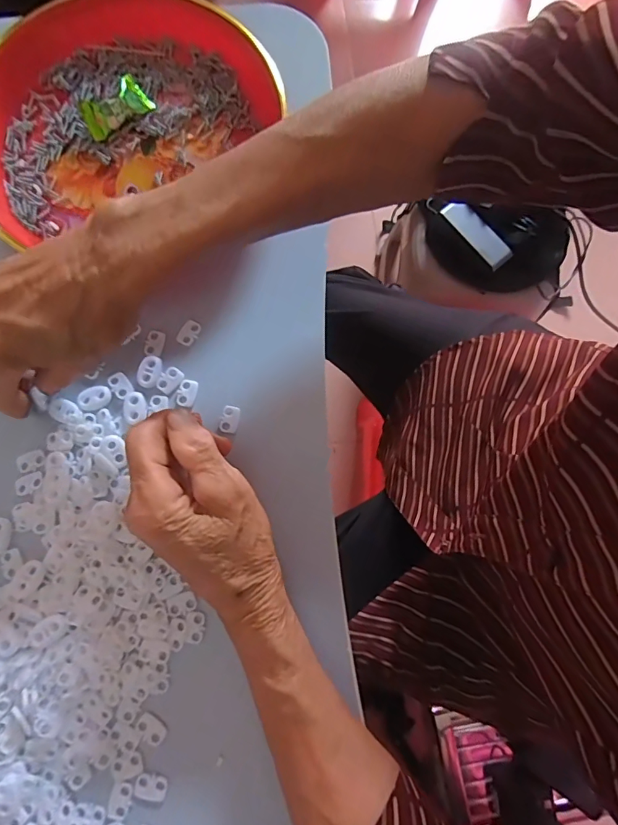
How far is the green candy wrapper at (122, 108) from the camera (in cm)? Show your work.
Edges: (85, 125), (143, 90)
True span ≈ 4.9 cm
Span in pixels = √((143 − 85)² + (125 − 90)²) = 68 px
Focal length ≈ 450 px
Depth = focal length × true span / span in pixels = 450 × 4.9 / 68 = 32.4 cm
